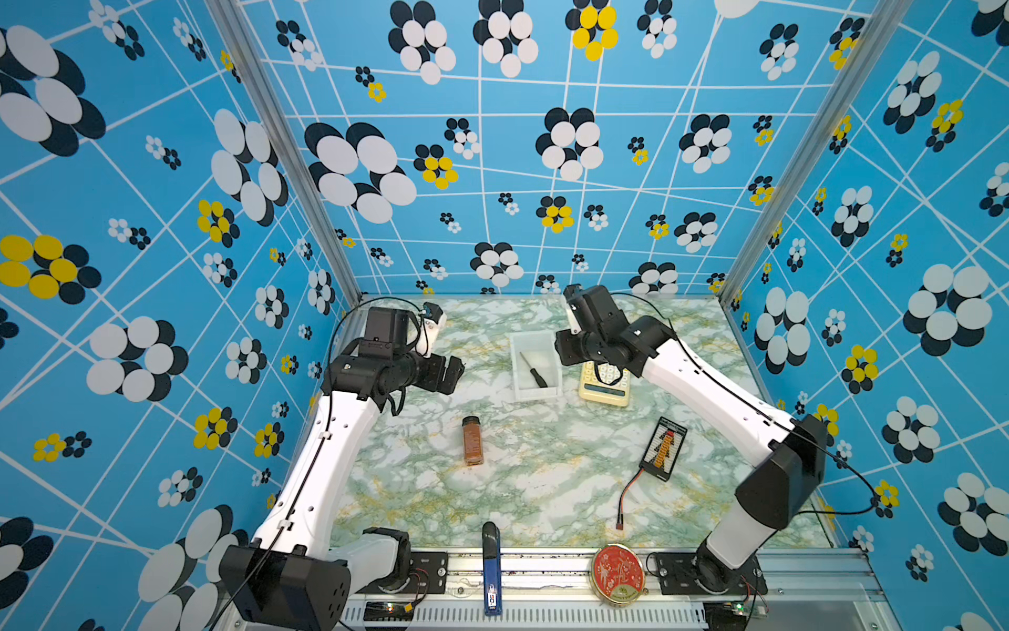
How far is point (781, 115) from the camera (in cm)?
84.7
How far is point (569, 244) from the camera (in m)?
1.12
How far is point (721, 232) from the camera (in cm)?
107.7
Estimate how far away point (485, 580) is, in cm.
71.9
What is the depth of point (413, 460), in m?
0.91
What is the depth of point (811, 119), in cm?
85.1
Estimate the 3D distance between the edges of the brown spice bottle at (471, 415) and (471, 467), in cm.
11.8
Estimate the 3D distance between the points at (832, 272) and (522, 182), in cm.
73.4
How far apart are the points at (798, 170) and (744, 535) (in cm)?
82.3
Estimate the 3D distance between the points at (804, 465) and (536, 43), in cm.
84.8
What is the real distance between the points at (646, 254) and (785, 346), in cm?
43.2
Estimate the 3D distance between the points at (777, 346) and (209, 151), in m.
1.35
